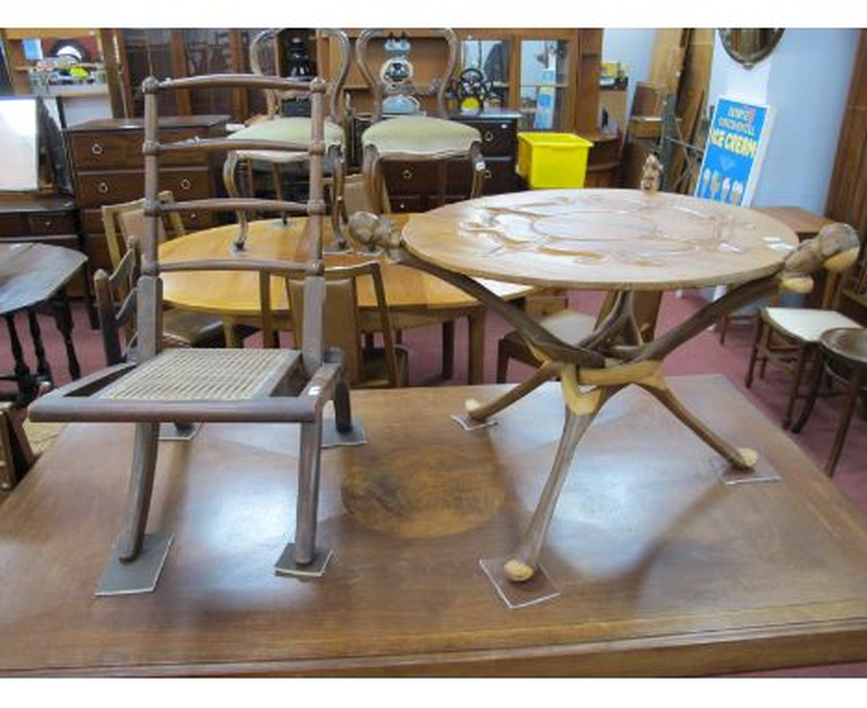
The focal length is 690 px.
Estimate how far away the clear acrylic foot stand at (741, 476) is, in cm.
166.5
